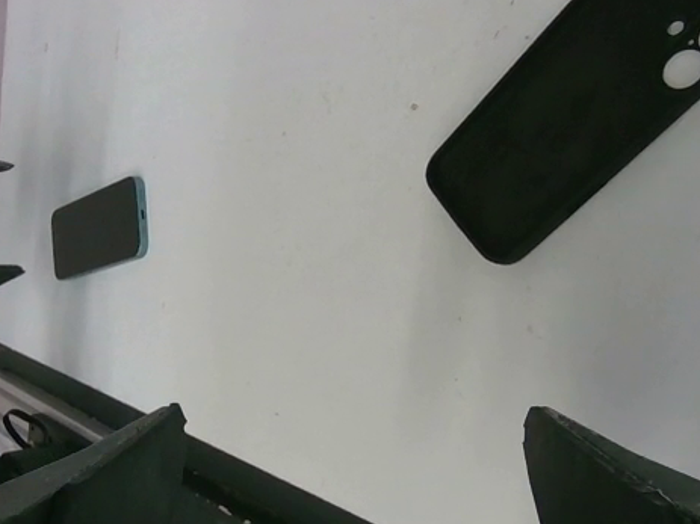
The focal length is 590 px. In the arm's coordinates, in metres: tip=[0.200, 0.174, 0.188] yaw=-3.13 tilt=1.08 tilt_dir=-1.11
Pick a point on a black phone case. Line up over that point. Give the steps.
Black phone case: pixel (585, 100)
Spot straight below the gripper: (583, 392)
Gap right in the picture ~ 0.007 m
Gap up in the picture ~ 0.137 m
Picture right, in the arm's axes = (cos(yaw), sin(yaw)) = (cos(-3.13), sin(-3.13)) = (-1.000, -0.012)
Picture up, in the arm's axes = (-sin(yaw), cos(yaw)) = (0.012, -1.000)
Move = gap right * picture right + gap up * picture up = 0.007 * (-1.000, -0.012) + 0.137 * (0.012, -1.000) = (-0.005, -0.137) m
Target = tip + move = (0.200, 0.174) + (-0.005, -0.137) = (0.195, 0.037) m
Length of the move = sqrt((-0.005)**2 + (-0.137)**2) = 0.137 m
Lined up already (within 0.02 m)? 0.137 >= 0.02, so no
